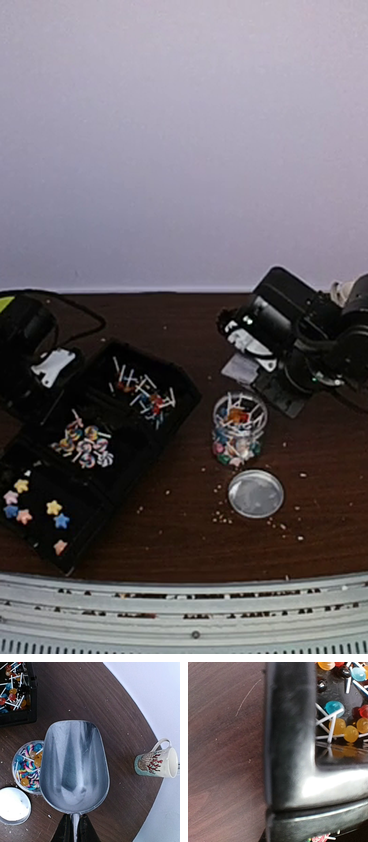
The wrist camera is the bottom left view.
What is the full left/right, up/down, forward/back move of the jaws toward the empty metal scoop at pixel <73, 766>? left: 0.2 cm; up: 2.3 cm; forward: 4.5 cm
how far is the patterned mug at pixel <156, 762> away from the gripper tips 33.9 cm
